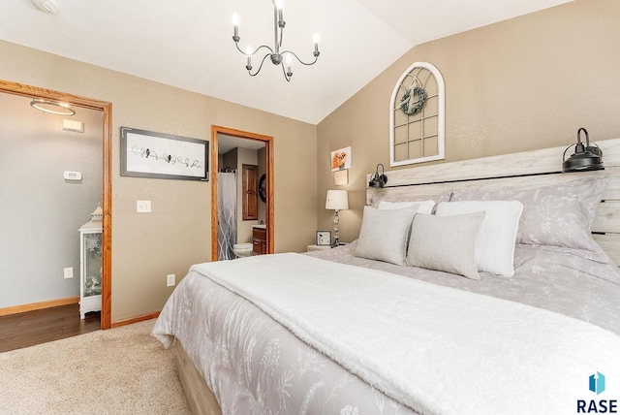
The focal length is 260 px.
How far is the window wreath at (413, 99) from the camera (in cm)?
277.9
